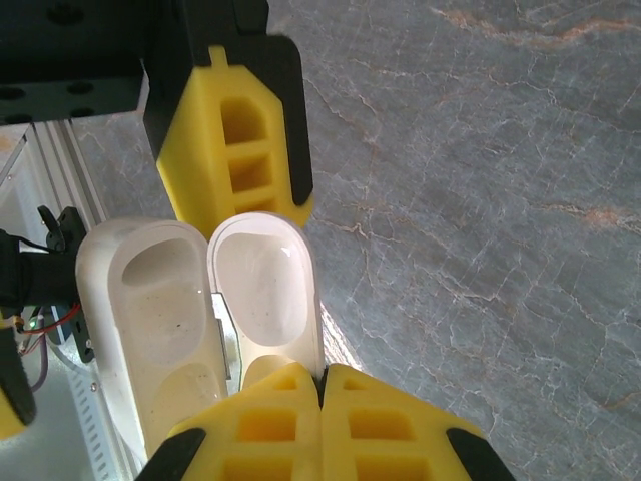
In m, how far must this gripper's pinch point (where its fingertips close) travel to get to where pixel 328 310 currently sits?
0.207

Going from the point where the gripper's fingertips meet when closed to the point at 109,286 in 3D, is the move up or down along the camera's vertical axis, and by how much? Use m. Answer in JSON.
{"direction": "up", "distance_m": 0.026}

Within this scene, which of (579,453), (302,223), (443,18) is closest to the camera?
(302,223)

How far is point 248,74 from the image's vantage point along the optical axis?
3.43 inches

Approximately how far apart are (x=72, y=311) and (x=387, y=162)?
399 mm

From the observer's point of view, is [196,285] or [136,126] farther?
[136,126]

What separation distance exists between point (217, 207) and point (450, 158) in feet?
0.688

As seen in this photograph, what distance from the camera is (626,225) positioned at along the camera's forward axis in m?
0.210

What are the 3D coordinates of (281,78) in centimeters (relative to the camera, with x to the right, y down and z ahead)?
(-1.0, -3.7, 9.1)

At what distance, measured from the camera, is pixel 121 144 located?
47.5 cm

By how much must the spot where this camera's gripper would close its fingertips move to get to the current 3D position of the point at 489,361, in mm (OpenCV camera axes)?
(100, 40, 144)

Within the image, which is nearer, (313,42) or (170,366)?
(170,366)

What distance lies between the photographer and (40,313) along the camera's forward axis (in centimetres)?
48.8

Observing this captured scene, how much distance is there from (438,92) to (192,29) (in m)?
0.228

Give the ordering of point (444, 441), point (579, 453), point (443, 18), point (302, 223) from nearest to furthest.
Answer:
point (444, 441) < point (302, 223) < point (579, 453) < point (443, 18)

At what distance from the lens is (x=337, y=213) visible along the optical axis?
305mm

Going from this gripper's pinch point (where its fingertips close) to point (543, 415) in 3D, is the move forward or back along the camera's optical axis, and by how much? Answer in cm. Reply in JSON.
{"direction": "forward", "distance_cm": 12.6}

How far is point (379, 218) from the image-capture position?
11.25 inches

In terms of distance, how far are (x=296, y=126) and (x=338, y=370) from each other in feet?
0.190

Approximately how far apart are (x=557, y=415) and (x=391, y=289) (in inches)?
4.71

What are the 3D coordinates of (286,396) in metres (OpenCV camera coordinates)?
(-0.007, 0.030, 0.074)

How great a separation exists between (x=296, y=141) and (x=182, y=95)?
0.092 ft

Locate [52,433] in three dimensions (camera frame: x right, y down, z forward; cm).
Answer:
(-34.1, 24.6, 48.6)

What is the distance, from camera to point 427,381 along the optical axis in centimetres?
25.4

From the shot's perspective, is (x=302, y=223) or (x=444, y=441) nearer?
(x=444, y=441)

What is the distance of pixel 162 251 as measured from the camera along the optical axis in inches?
3.16

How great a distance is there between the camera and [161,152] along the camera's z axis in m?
0.110
